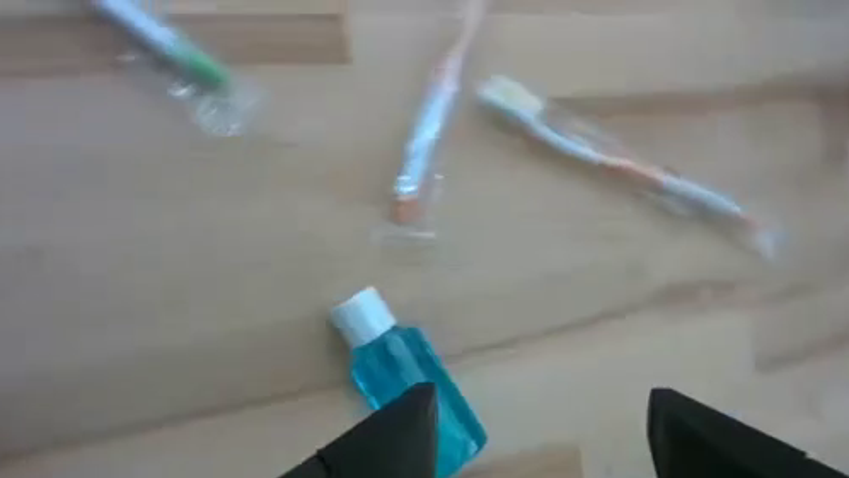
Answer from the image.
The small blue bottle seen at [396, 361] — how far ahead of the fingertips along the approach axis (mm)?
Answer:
121 mm in the pointing direction.
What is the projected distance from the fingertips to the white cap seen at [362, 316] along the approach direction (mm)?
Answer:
Around 127 mm to go.
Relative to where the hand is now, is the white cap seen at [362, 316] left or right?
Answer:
It's left for the white cap seen at [362, 316].
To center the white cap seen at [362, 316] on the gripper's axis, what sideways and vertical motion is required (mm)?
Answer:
The alignment correction needed for the white cap seen at [362, 316] in the gripper's own frame is 67 mm left and 28 mm down.
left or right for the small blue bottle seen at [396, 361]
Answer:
Left, as far as I can tell.
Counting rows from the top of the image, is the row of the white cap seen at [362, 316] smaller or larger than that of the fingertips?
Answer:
The row number is smaller for the white cap seen at [362, 316].
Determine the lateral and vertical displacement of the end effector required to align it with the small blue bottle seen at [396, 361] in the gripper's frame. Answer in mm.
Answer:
The gripper should go 53 mm left and 46 mm down.
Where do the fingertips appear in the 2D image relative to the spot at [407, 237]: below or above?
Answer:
In the 2D image, the fingertips are below the spot at [407, 237].
